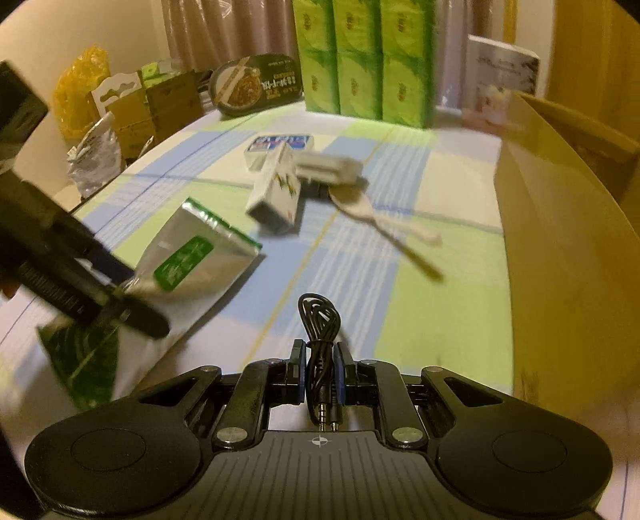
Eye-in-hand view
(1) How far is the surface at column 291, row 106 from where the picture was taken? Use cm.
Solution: Approximately 56.9 centimetres.
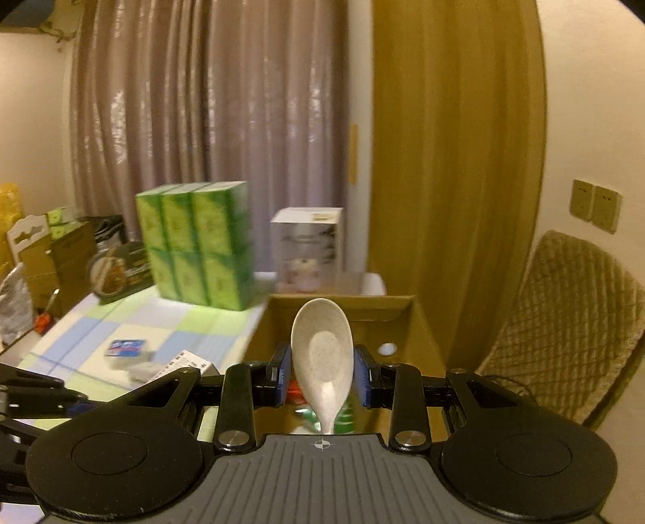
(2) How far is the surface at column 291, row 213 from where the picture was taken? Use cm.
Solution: Approximately 63.2 centimetres.
